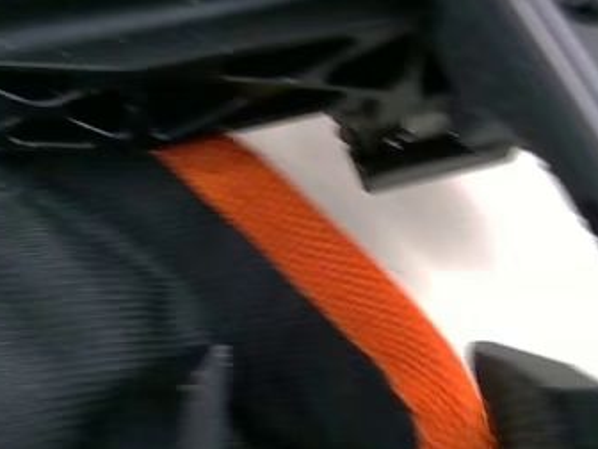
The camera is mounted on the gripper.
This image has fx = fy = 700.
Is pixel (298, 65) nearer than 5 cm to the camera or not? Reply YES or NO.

NO.

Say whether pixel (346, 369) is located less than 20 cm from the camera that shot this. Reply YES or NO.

YES.

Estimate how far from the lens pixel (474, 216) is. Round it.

I'd estimate 15 cm.

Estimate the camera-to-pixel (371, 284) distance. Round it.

Its depth is about 10 cm.

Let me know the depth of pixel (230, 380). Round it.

Looks like 10 cm.

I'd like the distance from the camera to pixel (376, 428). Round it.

9 cm.

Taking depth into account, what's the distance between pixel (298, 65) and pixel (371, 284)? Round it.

My estimate is 3 cm.

